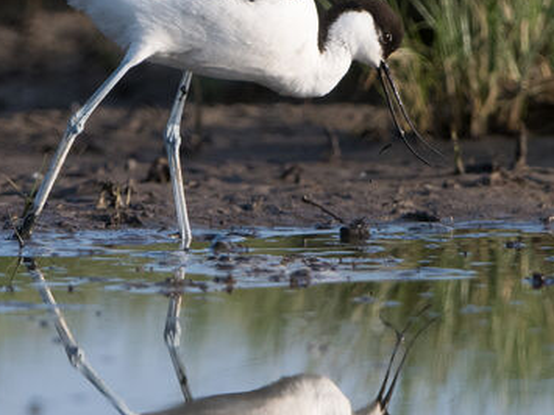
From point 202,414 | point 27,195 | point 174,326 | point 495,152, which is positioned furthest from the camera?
point 495,152

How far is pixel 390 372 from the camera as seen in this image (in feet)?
26.4

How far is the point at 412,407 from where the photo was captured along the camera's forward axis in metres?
7.55

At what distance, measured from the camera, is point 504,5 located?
14.2m

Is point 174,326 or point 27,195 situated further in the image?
point 27,195

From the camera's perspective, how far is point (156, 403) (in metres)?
7.65

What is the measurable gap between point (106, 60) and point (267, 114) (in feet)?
6.94

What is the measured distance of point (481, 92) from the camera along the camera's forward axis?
14456 millimetres

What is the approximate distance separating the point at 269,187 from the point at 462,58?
1257mm

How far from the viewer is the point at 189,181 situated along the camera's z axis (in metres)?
13.8

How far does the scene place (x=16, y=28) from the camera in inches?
764

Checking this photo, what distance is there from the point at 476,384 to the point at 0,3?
1283 centimetres

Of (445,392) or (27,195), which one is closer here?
(445,392)

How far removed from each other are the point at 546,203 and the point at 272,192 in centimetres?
112

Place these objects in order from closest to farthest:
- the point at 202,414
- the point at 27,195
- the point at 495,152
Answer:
the point at 202,414, the point at 27,195, the point at 495,152

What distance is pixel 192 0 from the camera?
431 inches

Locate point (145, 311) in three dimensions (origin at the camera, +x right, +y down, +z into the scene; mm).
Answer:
(-362, 287, 9347)

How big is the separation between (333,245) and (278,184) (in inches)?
85.8

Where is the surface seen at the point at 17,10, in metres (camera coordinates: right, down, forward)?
(-1.53, -1.17, 20.08)

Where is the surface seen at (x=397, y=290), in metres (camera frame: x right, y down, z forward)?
(0.35, 0.24, 9.87)

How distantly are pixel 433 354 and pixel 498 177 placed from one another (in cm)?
498

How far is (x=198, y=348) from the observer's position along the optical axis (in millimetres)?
8571
